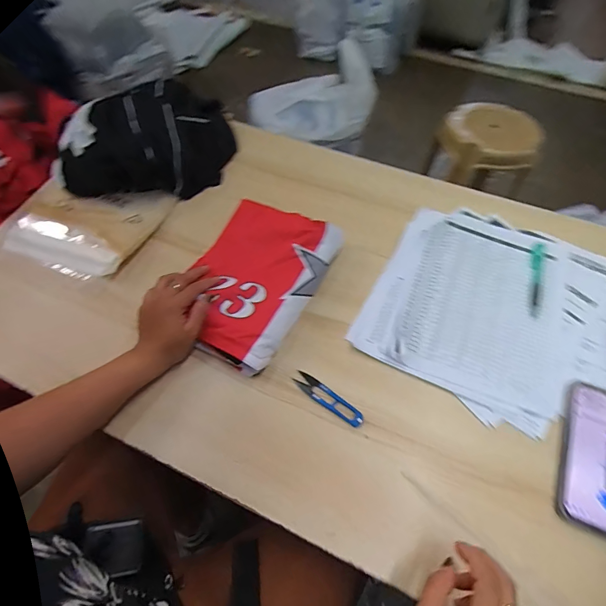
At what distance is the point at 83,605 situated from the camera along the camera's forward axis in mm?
240

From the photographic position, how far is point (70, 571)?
0.836 feet

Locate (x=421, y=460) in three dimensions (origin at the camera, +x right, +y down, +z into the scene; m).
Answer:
(0.140, 0.186, 0.446)

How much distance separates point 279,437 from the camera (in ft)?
1.502

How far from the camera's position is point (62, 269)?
60.5 cm

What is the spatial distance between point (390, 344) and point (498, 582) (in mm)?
267

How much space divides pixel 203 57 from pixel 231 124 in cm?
200.1

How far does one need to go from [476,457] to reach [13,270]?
72.3 centimetres

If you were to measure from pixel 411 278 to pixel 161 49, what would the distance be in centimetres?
189.7

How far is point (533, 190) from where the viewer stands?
1713mm

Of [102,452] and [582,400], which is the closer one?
[582,400]

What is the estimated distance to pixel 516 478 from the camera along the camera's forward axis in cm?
43.2

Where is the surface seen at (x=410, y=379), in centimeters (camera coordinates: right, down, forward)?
(13.9, 9.8, 48.6)

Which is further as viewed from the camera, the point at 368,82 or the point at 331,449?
the point at 368,82

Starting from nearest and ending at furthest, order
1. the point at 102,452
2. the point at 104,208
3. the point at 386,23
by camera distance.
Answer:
the point at 102,452 < the point at 104,208 < the point at 386,23

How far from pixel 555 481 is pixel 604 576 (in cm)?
8.7

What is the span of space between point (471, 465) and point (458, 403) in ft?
0.233

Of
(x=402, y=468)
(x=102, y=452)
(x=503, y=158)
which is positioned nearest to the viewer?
(x=402, y=468)

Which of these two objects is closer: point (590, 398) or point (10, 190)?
point (590, 398)

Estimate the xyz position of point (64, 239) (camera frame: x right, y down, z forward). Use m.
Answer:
(-0.396, -0.105, 0.626)

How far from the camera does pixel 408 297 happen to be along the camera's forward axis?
1.787ft

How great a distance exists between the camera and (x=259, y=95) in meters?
1.636

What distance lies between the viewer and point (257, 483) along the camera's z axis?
17.08 inches
